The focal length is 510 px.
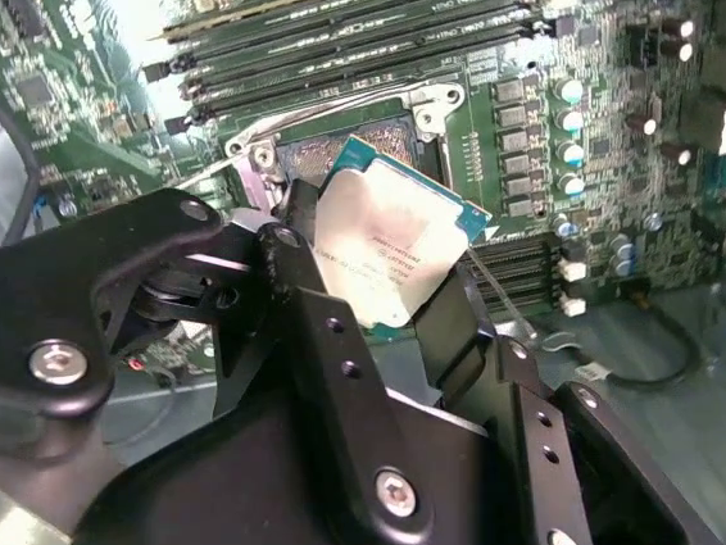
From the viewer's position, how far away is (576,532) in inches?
2.84

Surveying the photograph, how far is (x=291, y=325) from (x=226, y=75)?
0.155 meters

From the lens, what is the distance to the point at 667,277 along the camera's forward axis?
25.9cm

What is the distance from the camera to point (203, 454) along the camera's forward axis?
6.0 cm

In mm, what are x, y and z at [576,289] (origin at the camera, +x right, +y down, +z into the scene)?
(100, 8, 241)

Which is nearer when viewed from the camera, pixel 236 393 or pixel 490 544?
pixel 490 544

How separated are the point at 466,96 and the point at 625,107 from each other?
0.067 m

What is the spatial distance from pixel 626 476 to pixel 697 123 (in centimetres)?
17.1

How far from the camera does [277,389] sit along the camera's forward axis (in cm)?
7.7

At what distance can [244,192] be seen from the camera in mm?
233

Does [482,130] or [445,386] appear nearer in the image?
[445,386]

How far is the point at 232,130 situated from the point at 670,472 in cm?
21.8

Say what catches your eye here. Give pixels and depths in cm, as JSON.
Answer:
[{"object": "cpu", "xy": [391, 250], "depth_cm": 14.5}]

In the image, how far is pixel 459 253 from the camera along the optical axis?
146 mm

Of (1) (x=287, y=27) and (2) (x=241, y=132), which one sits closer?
(1) (x=287, y=27)

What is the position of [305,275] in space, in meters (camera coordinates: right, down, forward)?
(-0.012, 0.001, 0.103)

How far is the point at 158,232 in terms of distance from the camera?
0.090 meters

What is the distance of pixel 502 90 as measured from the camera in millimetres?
206
